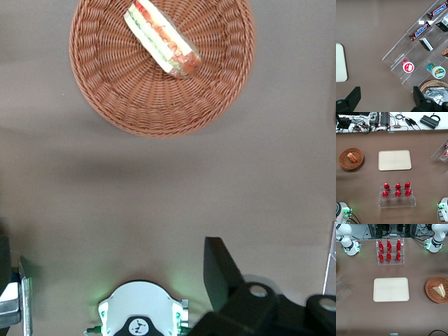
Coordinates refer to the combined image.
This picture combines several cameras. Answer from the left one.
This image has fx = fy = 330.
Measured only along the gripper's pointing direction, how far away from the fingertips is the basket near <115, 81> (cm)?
Roughly 44.2cm ahead of the tips.
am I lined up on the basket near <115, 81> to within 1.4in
no
